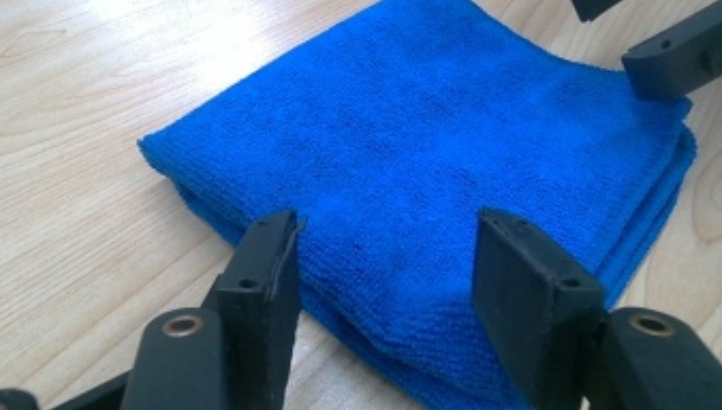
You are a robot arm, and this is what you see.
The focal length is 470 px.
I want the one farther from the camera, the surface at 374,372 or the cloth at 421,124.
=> cloth at 421,124
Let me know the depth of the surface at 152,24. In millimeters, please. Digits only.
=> 234
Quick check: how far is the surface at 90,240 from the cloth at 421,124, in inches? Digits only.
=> 4.9
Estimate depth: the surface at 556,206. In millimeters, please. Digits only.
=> 151
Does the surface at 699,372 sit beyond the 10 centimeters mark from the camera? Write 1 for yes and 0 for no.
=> 0
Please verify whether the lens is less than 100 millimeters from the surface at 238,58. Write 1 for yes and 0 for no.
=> 0
